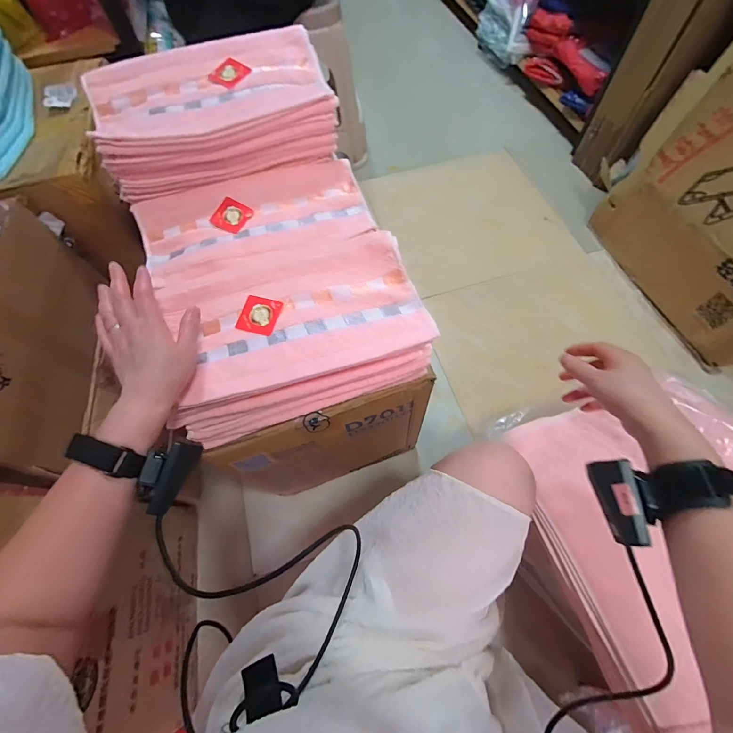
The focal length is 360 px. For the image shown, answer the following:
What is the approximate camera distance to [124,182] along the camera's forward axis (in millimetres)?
529

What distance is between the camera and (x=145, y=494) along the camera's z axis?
32.8 cm

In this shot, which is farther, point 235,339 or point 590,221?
point 590,221

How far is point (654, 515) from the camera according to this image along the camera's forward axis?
11.44 inches

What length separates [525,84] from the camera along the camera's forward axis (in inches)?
63.43

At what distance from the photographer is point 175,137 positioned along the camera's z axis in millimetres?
498

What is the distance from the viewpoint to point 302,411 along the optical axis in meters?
0.49

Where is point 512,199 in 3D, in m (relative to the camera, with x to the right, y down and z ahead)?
(0.511, -0.584, 1.241)

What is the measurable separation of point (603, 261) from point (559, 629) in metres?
1.05

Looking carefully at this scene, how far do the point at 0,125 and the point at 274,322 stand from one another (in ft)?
2.10

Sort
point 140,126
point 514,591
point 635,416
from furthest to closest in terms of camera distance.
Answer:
point 514,591 > point 140,126 > point 635,416

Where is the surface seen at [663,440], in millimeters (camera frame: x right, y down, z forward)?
(251, 62, 299)

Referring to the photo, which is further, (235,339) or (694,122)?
(694,122)

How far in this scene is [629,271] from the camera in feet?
3.64

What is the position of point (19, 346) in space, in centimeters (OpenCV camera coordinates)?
(-47.8, -2.8, 48.9)

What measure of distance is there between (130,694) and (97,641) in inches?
4.87

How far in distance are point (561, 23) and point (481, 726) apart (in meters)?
1.98

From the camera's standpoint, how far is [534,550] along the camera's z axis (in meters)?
0.64

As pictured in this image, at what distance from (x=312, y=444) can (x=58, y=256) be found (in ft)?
1.68

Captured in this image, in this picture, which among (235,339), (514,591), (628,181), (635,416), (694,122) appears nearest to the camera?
(635,416)

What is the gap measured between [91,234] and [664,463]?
0.86 metres

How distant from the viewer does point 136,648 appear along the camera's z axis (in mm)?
567

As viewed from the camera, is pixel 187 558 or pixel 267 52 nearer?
pixel 267 52
